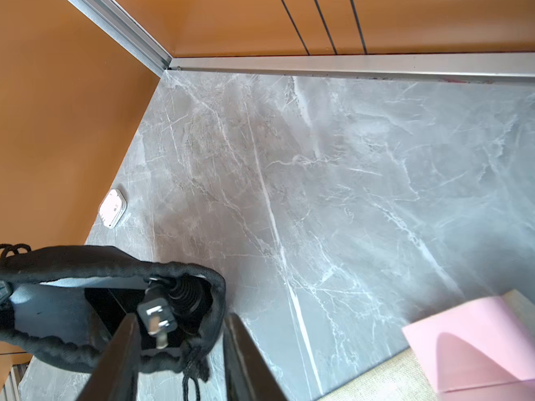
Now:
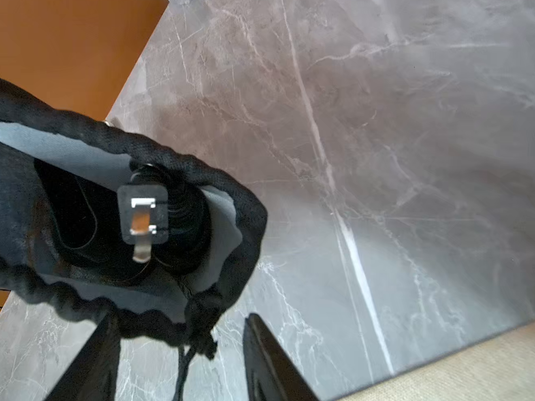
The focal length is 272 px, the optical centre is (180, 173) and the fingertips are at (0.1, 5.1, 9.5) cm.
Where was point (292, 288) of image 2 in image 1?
[262, 337]
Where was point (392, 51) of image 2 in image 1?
[318, 165]
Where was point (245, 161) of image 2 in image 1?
[226, 237]
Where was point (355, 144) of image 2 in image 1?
[298, 233]
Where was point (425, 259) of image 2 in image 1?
[337, 318]
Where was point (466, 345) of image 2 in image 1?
[359, 374]
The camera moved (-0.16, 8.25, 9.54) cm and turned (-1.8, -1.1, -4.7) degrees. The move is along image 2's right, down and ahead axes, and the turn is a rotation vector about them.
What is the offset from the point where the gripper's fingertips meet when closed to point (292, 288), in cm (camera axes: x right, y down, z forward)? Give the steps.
In image 1: (262, 337)
Lens distortion: small, but non-square pixels can throw off triangulation
Depth by eye ~ 19.7 cm
Right of the camera ~ 8.1 cm
Down from the camera ~ 7.8 cm
From the fingertips = (right, down, depth) - fingertips = (8.1, 7.8, 19.7) - (0.1, 5.1, 9.5) = (8.0, 2.7, 10.2) cm
Between the fingers? no
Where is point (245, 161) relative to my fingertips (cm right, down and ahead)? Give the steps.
In image 1: (226, 237)
Lens distortion: small, but non-square pixels can throw off triangulation
Depth by eye ~ 26.1 cm
Right of the camera = (x - centre x) * depth / focal length = (245 - 180) * 26.1 / 272 = 6.2 cm
Down from the camera = (y - centre y) * depth / focal length = (161 - 173) * 26.1 / 272 = -1.2 cm
From the fingertips = (right, down, depth) - fingertips = (6.2, -1.2, 26.1) - (0.1, 5.1, 9.5) = (6.1, -6.3, 16.6) cm
Between the fingers? no
